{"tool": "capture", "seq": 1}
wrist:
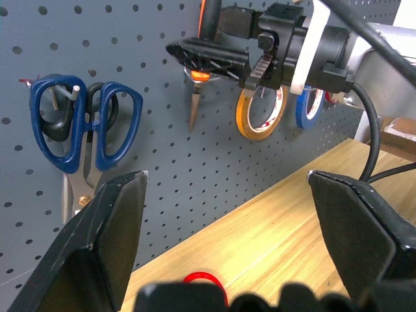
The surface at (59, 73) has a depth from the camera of 0.203 metres.
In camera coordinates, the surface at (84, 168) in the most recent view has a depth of 0.214 metres.
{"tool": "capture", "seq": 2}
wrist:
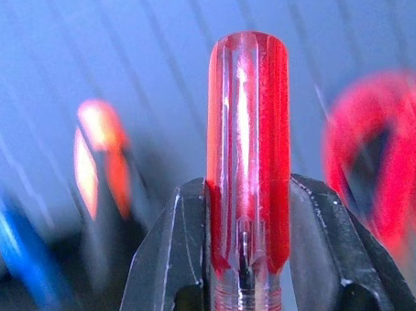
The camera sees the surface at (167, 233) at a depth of 0.074 metres.
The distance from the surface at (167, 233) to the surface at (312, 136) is 0.166 metres.
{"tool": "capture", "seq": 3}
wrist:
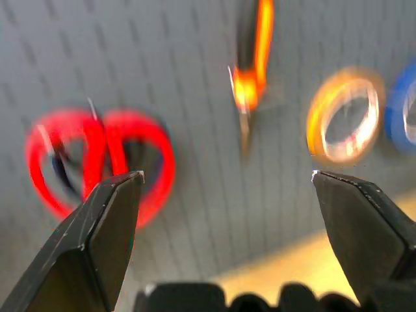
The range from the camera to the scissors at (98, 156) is 0.181 metres.
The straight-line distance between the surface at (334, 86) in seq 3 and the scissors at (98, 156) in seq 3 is 0.231 metres.
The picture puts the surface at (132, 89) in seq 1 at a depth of 0.206 metres.
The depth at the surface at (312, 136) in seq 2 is 0.221 metres.
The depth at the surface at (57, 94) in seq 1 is 0.198 metres.
